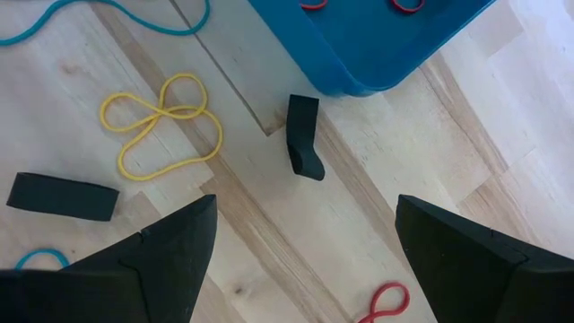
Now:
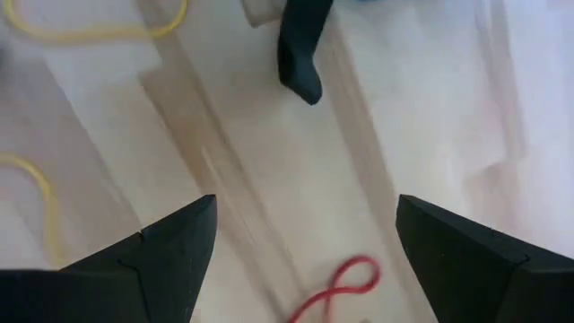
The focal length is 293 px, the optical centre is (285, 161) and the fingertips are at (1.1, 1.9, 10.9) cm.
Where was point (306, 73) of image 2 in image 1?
[310, 161]
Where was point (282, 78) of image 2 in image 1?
[295, 169]
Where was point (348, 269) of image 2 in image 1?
[381, 295]
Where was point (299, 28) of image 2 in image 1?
[298, 129]
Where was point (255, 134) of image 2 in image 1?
[284, 208]
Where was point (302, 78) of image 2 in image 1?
[308, 165]
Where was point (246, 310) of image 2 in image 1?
out of view
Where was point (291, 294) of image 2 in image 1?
[339, 322]
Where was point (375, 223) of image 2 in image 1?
[394, 256]
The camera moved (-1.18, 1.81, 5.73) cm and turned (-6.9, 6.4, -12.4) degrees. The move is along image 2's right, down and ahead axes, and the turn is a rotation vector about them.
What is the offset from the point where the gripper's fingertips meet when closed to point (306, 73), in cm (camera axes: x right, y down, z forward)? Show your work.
Match in image 1: (310, 161)
Lens distortion: small
Corrected for the turn = (310, 161) rotated by (6.9, -6.4, 12.4) degrees = (281, 128)
Disparity in y = 128 − 73 = 55 px
Pixels from centre = 128 − 161 = -33 px
Depth = (focal length × move down − pixels from centre × move ahead) / disparity = (293 × 1.81 − (-33) × 5.73) / 55 = (530.33 − (-189.09)) / 55 = 719.42 / 55 = 13.1 cm
Right of the camera = (x − centre x) × depth / focal length = (306 − 285) × 13.1 / 293 = 0.9 cm
Down from the camera = (y − centre y) × depth / focal length = (73 − 161) × 13.1 / 293 = -3.9 cm
Offset = (right, down, depth) − fingertips = (0.9, -3.9, 13.1) − (1.1, 1.9, 10.9) = (-0.2, -5.8, 2.2) cm
Between the fingers? no
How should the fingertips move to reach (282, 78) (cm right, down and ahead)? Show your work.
Match in image 1: (295, 169)
Lens distortion: small
Corrected for the turn = (295, 169) rotated by (6.9, -6.4, 12.4) degrees = (264, 132)
Disparity in y = 132 − 78 = 54 px
Pixels from centre = 132 − 161 = -29 px
Depth = (focal length × move down − pixels from centre × move ahead) / disparity = (293 × 1.81 − (-29) × 5.73) / 54 = (530.33 − (-166.17)) / 54 = 696.5 / 54 = 12.9 cm
Right of the camera = (x − centre x) × depth / focal length = (282 − 285) × 12.9 / 293 = -0.1 cm
Down from the camera = (y − centre y) × depth / focal length = (78 − 161) × 12.9 / 293 = -3.7 cm
Offset = (right, down, depth) − fingertips = (-0.1, -3.7, 12.9) − (1.1, 1.9, 10.9) = (-1.2, -5.6, 2.0) cm
Between the fingers? no
